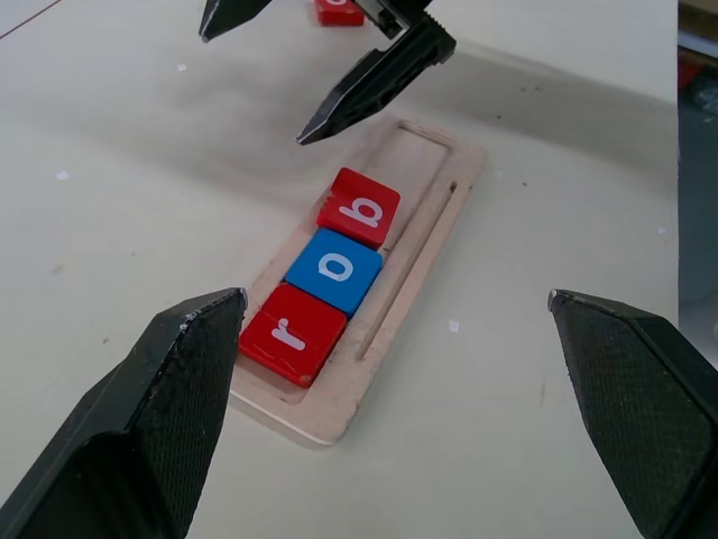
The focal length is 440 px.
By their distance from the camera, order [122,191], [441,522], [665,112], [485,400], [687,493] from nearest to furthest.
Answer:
[687,493] → [441,522] → [485,400] → [122,191] → [665,112]

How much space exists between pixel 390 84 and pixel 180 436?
0.171m

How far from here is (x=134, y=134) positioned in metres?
0.222

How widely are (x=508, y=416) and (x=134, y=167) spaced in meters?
0.201

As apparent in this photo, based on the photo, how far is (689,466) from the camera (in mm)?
61

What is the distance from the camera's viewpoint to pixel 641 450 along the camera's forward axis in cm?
7.2

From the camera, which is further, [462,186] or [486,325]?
[462,186]

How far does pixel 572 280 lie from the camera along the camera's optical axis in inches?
8.04

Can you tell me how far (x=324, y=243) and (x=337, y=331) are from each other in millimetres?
41

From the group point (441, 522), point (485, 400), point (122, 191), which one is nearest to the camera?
point (441, 522)

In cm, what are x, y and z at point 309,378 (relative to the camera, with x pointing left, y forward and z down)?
(1.8, 16.0, 3.9)

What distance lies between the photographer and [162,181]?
0.209 metres

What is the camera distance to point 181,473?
0.069 m

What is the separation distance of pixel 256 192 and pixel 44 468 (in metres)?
0.172

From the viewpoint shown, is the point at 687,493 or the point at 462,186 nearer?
the point at 687,493

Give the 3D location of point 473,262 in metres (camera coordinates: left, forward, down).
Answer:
(-0.053, 0.204, -0.004)

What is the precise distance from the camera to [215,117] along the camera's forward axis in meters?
0.235

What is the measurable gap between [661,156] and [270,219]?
0.752 feet

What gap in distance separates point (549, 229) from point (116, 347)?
0.200 metres

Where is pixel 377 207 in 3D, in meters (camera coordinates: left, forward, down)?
(-0.009, 0.201, -0.029)

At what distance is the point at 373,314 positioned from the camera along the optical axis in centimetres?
18.0

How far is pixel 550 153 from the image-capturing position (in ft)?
0.812

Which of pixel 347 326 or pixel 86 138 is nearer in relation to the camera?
pixel 347 326
